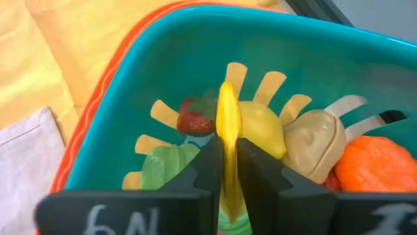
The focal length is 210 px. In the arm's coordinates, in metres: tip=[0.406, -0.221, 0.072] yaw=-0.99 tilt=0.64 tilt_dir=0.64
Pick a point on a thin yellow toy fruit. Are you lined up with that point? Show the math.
Thin yellow toy fruit: pixel (227, 124)
Where the gripper would land, going straight down: (228, 152)
Error right in the picture ≈ -0.001 m
Error up in the picture ≈ 0.013 m
Picture right, in the arm's axes = (cos(yaw), sin(yaw)) = (cos(-0.99), sin(-0.99)) = (0.549, -0.836)
Picture up, in the arm's axes = (-sin(yaw), cos(yaw)) = (0.836, 0.549)
Move = error right × picture right + error up × picture up = -0.001 × (0.549, -0.836) + 0.013 × (0.836, 0.549) = (0.010, 0.008) m
Goal = tip + move = (0.406, -0.221) + (0.010, 0.008) = (0.416, -0.213) m
Distance to move = √(0.010² + 0.008²) = 0.013 m
Lined up (within 0.02 m)? 0.013 < 0.02, so yes
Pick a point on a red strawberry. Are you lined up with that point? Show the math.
Red strawberry: pixel (194, 120)
Where the gripper would land, going straight down: (228, 152)
Error right in the picture ≈ -0.024 m
Error up in the picture ≈ 0.030 m
Picture right, in the arm's axes = (cos(yaw), sin(yaw)) = (cos(-0.99), sin(-0.99)) = (0.549, -0.836)
Picture up, in the arm's axes = (-sin(yaw), cos(yaw)) = (0.836, 0.549)
Move = error right × picture right + error up × picture up = -0.024 × (0.549, -0.836) + 0.030 × (0.836, 0.549) = (0.012, 0.037) m
Goal = tip + move = (0.406, -0.221) + (0.012, 0.037) = (0.418, -0.184) m
Distance to move = √(0.012² + 0.037²) = 0.039 m
Lined up (within 0.02 m)? 0.039 ≥ 0.02, so no
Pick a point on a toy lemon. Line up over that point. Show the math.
Toy lemon: pixel (261, 127)
Where the gripper would land, going straight down: (228, 152)
Error right in the picture ≈ 0.025 m
Error up in the picture ≈ 0.021 m
Picture right, in the arm's axes = (cos(yaw), sin(yaw)) = (cos(-0.99), sin(-0.99)) = (0.549, -0.836)
Picture up, in the arm's axes = (-sin(yaw), cos(yaw)) = (0.836, 0.549)
Move = error right × picture right + error up × picture up = 0.025 × (0.549, -0.836) + 0.021 × (0.836, 0.549) = (0.031, -0.009) m
Goal = tip + move = (0.406, -0.221) + (0.031, -0.009) = (0.437, -0.230) m
Distance to move = √(0.031² + (-0.009)²) = 0.032 m
Lined up before the move (within 0.02 m)? 0.032 ≥ 0.02, so no
